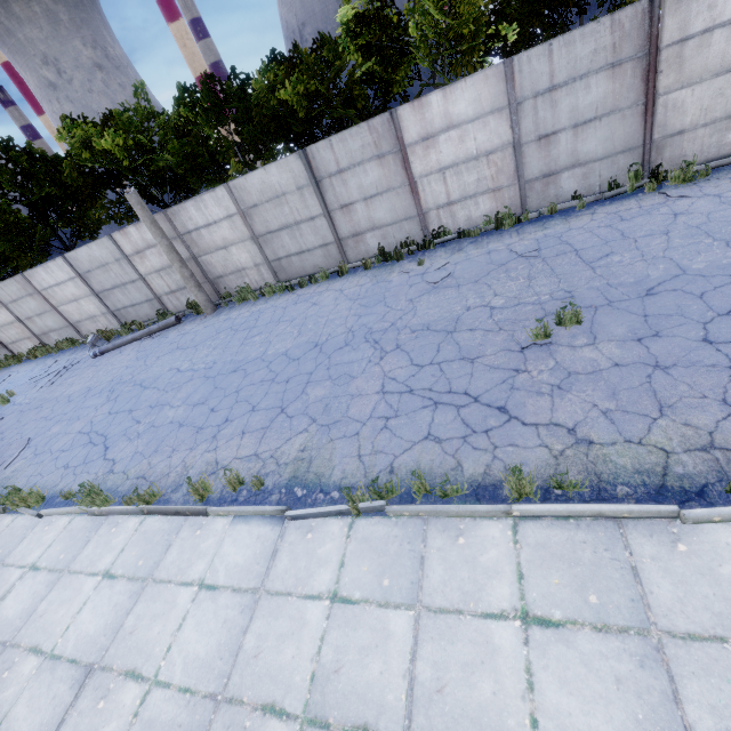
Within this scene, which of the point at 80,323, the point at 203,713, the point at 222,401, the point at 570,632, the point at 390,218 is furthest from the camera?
the point at 80,323

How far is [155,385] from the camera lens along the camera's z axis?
1070 cm

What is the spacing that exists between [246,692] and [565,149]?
491 inches

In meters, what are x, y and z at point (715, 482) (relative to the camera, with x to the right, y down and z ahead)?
(3.51, 1.17, 3.67)

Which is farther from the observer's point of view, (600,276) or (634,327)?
(600,276)

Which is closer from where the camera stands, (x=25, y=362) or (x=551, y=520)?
(x=551, y=520)

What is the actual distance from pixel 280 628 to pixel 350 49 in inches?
616

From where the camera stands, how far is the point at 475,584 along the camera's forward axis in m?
3.73

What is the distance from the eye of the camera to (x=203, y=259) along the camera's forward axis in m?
14.0

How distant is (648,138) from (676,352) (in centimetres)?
721

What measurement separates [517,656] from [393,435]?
306 centimetres

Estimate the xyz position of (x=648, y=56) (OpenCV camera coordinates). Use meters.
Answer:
(6.31, -6.89, 8.16)

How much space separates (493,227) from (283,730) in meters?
11.3

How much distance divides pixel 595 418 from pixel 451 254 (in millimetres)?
6907

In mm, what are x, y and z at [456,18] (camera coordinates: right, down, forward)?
(2515, -9603, 10125)

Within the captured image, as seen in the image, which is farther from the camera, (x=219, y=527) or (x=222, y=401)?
(x=222, y=401)

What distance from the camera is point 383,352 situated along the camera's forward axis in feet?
25.3

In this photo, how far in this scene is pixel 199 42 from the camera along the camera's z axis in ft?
257

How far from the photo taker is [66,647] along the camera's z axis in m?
4.88

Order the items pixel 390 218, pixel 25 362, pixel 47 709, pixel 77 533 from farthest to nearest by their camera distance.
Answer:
pixel 25 362
pixel 390 218
pixel 77 533
pixel 47 709

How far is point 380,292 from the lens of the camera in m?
10.1

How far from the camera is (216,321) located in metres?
13.3

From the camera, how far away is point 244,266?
45.3 ft
